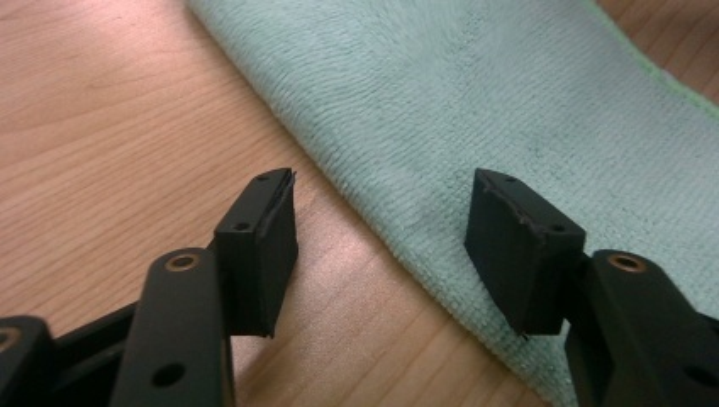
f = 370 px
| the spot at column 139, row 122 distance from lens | 13 centimetres |
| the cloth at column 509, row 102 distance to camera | 13 centimetres |
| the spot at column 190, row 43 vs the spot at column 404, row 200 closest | the spot at column 404, row 200 |
